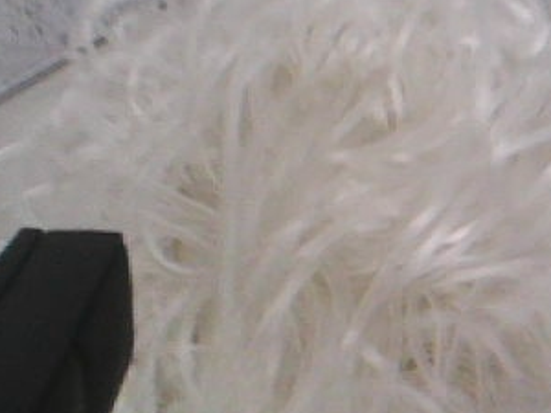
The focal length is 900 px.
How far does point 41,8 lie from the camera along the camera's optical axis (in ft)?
0.89

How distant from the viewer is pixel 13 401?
0.08 m

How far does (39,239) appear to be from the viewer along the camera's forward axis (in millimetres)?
108

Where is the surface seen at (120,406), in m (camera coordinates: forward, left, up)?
(0.203, 0.032, -0.042)

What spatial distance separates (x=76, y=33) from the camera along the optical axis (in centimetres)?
26.5

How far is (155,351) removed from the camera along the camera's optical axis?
20.2 cm

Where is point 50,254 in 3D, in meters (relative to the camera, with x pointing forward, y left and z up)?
(0.105, 0.025, -0.005)

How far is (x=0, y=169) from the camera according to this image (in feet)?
0.79

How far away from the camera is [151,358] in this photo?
20.2cm

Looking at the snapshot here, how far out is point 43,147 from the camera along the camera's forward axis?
23.8 cm

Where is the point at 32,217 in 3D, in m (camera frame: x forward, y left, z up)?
(0.231, 0.059, -0.002)

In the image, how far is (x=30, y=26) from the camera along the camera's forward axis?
0.27 m
